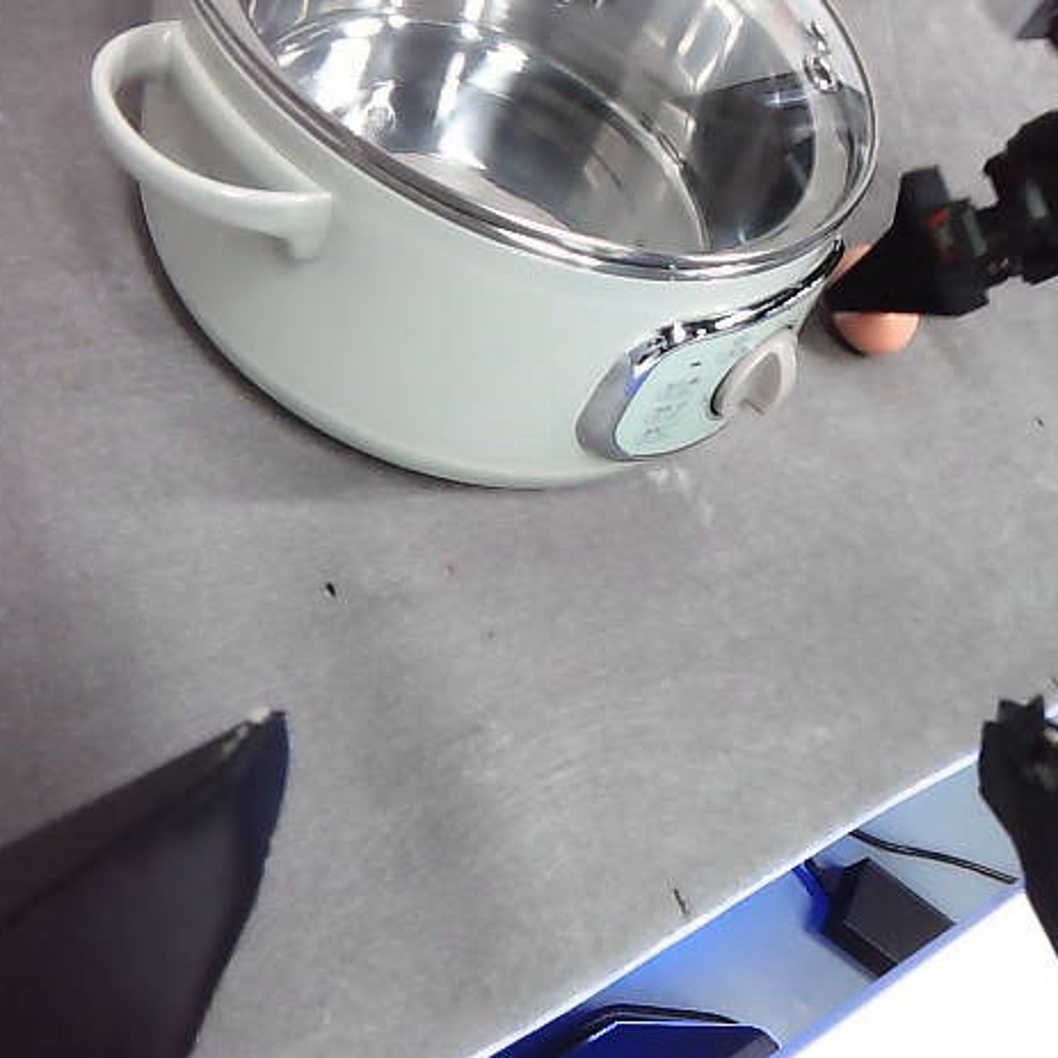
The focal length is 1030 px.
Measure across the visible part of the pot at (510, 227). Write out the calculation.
Physical span ≈ 22.9 cm
Edges: (151, 234), (837, 234)
Span in the image = 837 - 151 = 686 px
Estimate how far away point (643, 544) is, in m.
0.42
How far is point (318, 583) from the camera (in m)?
0.36
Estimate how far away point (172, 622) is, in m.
0.33
